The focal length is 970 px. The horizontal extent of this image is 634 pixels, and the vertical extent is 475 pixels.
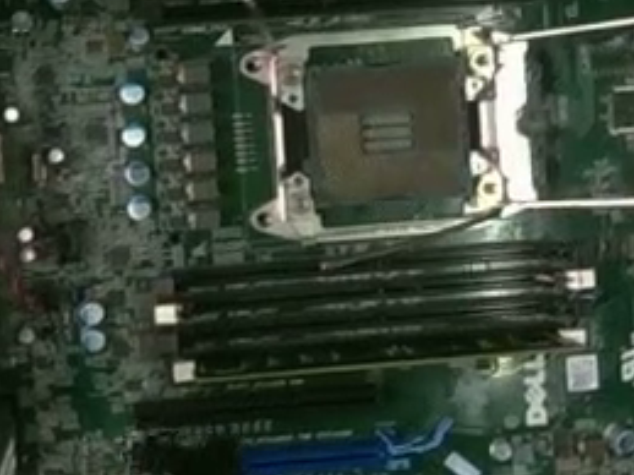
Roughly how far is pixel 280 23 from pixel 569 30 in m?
0.097

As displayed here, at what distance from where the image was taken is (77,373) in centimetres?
34.6

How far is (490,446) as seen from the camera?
1.247 ft

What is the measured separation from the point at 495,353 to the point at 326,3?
0.139 metres

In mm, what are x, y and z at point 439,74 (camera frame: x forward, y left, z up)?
(363, -43, 59)

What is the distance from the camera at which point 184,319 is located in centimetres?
34.5

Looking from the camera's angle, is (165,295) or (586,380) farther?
(586,380)

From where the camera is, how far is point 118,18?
13.33 inches

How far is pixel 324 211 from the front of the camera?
36.0cm

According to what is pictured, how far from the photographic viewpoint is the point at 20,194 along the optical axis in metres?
0.335

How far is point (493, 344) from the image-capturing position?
36.9 centimetres

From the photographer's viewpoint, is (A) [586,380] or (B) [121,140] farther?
(A) [586,380]

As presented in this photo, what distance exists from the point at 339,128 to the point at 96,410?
13.6cm

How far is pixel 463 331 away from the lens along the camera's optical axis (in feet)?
1.219

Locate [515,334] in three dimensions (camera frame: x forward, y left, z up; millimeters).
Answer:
(374, -70, -35)

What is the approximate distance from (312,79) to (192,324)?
0.098m

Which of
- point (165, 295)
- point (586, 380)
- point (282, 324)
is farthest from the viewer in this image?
point (586, 380)

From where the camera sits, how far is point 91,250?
13.52 inches

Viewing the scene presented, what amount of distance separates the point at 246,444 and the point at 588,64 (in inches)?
7.42

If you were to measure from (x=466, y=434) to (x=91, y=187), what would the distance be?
166 mm

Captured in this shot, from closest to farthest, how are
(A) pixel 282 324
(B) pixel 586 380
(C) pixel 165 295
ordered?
(C) pixel 165 295 → (A) pixel 282 324 → (B) pixel 586 380

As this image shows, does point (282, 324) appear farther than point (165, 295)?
Yes

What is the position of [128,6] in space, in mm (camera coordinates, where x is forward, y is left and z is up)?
(337, 67, 83)
